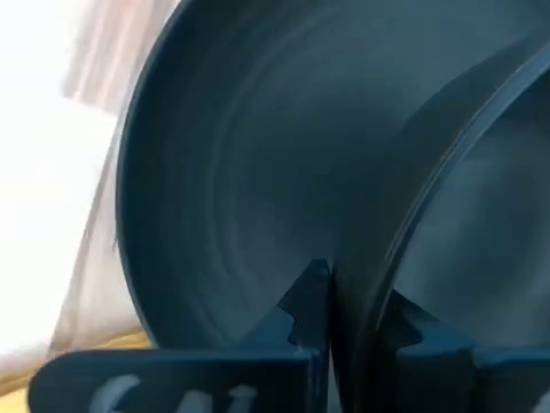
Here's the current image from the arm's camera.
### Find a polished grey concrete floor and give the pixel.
not visible

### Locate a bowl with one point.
(x=269, y=196)

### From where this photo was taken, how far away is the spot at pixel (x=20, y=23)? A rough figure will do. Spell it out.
twelve centimetres

